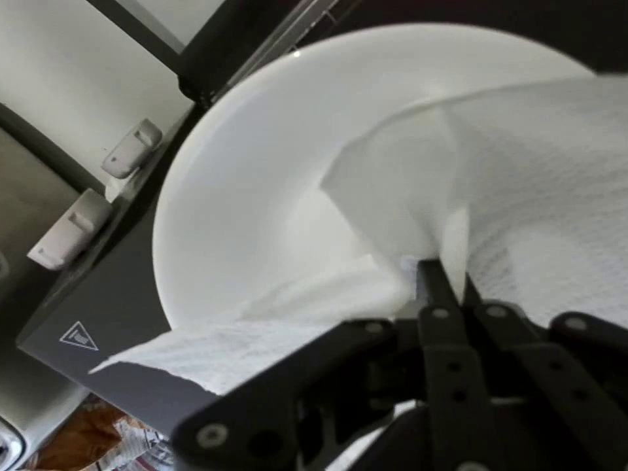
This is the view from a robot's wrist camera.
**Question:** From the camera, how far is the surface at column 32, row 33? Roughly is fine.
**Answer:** 35 cm

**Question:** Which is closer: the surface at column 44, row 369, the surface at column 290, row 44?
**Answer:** the surface at column 290, row 44

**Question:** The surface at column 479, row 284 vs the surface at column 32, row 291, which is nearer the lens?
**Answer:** the surface at column 479, row 284

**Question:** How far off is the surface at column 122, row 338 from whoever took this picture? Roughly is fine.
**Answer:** 21 cm

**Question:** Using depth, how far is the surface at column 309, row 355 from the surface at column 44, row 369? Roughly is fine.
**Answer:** 27 cm

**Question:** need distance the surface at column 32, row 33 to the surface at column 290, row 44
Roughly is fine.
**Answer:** 21 cm

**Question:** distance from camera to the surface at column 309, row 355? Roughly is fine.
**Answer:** 11 cm

